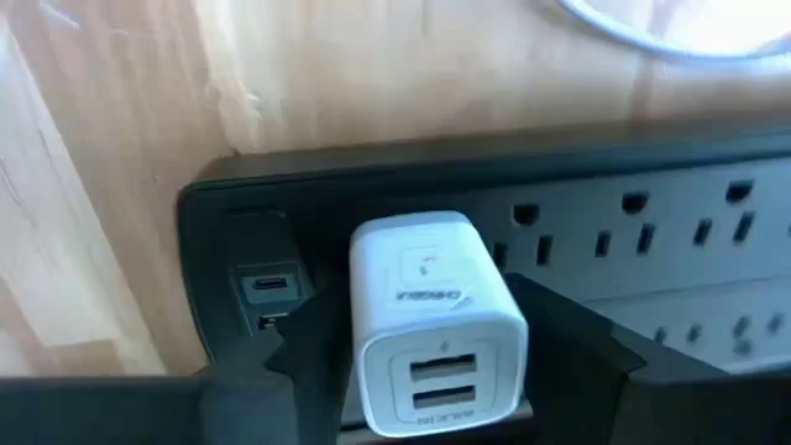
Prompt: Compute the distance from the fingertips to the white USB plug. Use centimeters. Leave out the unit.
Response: 3.7

